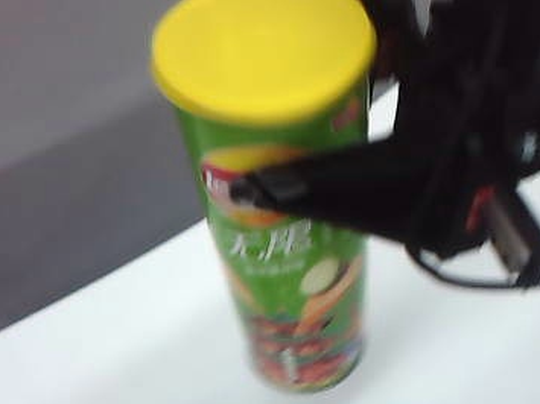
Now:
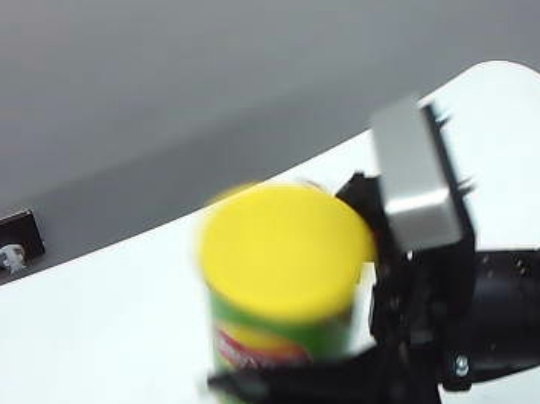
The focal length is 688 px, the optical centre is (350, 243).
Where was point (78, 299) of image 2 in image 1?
[17, 377]
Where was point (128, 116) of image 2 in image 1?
[45, 103]
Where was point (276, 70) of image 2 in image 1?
hidden
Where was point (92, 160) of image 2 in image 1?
[7, 151]
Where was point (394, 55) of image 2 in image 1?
hidden
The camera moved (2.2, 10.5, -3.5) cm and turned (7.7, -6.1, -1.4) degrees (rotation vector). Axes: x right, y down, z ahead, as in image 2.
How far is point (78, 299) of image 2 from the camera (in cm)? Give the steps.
Match in image 1: (17, 377)
Lens distortion: small
With the camera's turn undone = (17, 377) rotated by (-7.7, 6.1, 1.4) degrees = (90, 460)
Shift in y = 460 - 299 = 161 px
Pixels from centre = 460 - 243 = 217 px
Depth = (focal length × move down - pixels from centre × move ahead) / shift = (688 × 10.5 - 217 × (-3.5)) / 161 = (7224 - (-759.5)) / 161 = 7983.5 / 161 = 49.6 cm
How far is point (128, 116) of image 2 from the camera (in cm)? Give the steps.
Match in image 1: (45, 103)
Lens distortion: small
With the camera's turn undone = (45, 103) rotated by (-7.7, 6.1, 1.4) degrees = (136, 195)
Shift in y = 195 - 116 = 79 px
Pixels from centre = 195 - 243 = -48 px
Depth = (focal length × move down - pixels from centre × move ahead) / shift = (688 × 10.5 - (-48) × (-3.5)) / 79 = (7224 - 168) / 79 = 7056 / 79 = 89.3 cm
